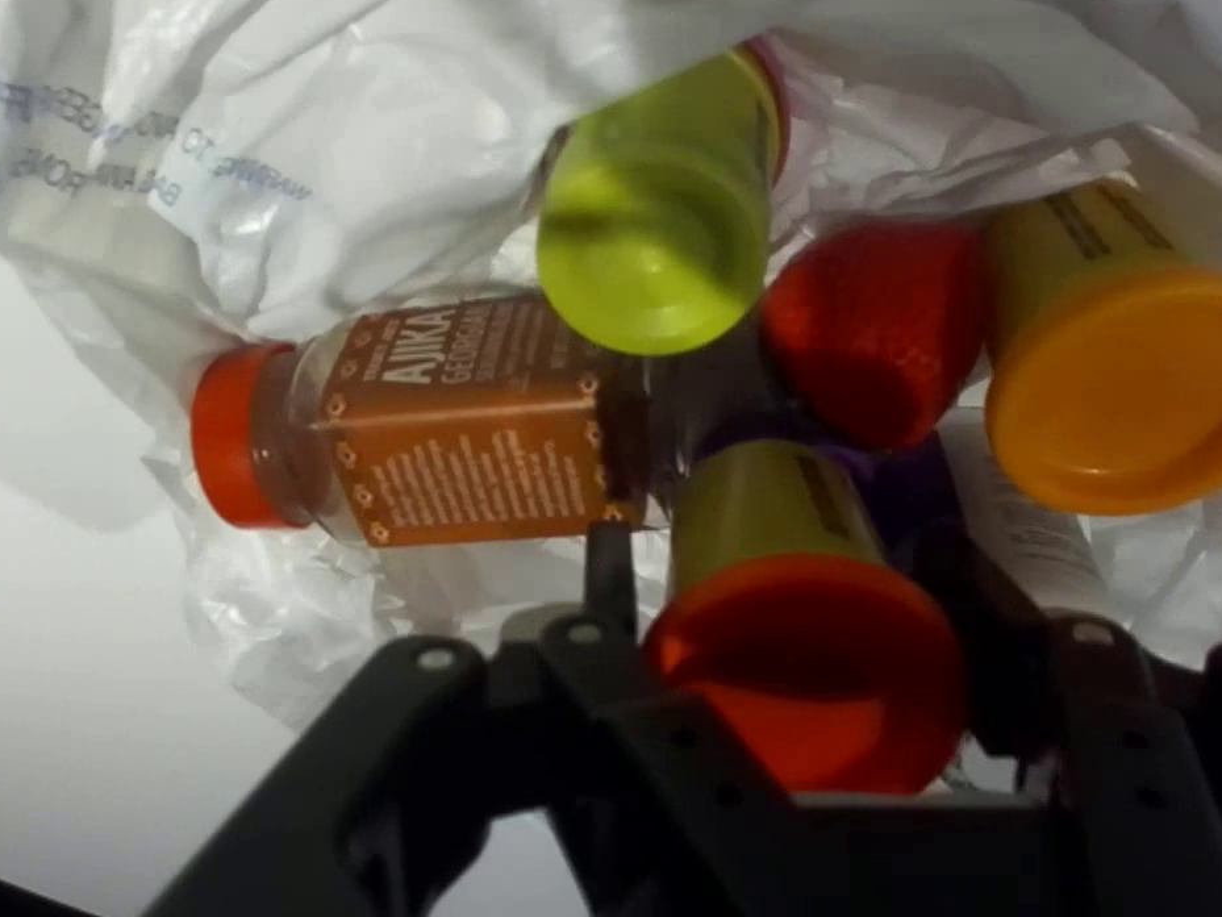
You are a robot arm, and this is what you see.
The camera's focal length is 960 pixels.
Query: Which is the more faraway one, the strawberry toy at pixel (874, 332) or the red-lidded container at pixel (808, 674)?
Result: The strawberry toy
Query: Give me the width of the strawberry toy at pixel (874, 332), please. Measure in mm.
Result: Around 41 mm
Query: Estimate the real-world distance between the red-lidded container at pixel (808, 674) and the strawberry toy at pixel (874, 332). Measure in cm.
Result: Around 6.8 cm
